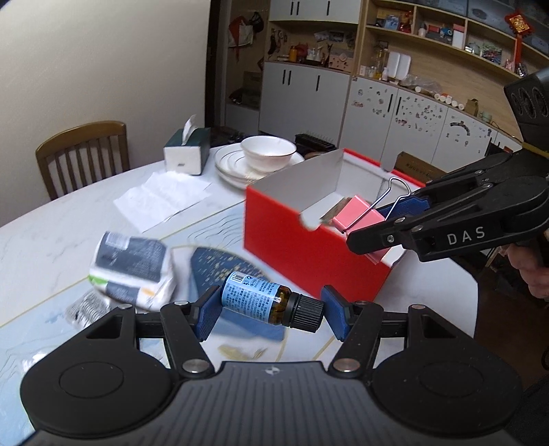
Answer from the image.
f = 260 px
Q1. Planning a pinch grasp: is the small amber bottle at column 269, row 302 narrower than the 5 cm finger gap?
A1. yes

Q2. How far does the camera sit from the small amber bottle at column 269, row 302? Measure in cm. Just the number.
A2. 13.5

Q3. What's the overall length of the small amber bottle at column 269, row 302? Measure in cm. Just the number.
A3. 5.9

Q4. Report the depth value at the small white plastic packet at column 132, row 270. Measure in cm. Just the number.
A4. 28.4

